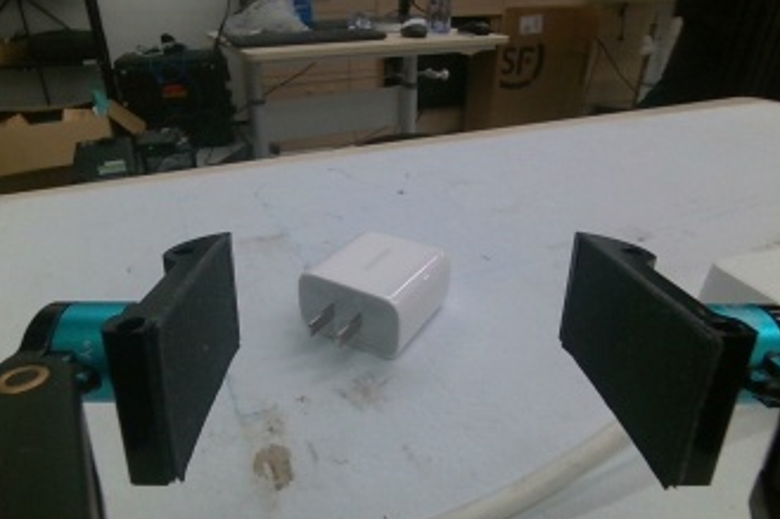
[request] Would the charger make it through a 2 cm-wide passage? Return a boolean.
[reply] false
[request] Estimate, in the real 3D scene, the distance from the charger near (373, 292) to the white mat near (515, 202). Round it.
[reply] 18 cm
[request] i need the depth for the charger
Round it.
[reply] 19 cm
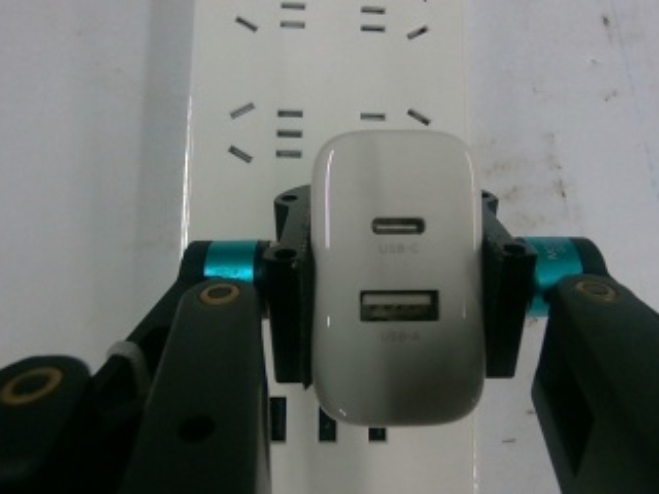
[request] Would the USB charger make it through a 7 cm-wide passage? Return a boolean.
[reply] true
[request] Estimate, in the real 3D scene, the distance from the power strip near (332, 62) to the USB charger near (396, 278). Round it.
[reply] 8 cm
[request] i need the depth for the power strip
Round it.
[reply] 14 cm
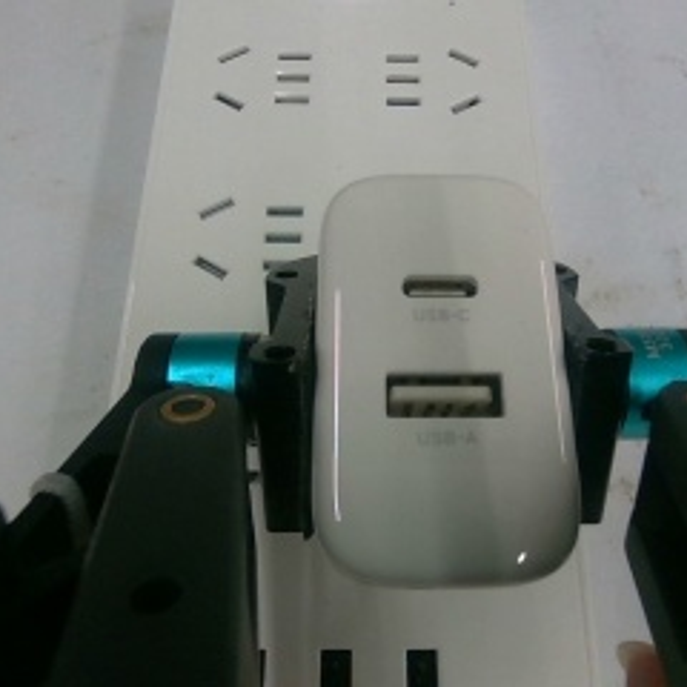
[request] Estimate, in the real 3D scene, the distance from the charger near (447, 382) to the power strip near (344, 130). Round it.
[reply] 7 cm
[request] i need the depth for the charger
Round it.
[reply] 9 cm
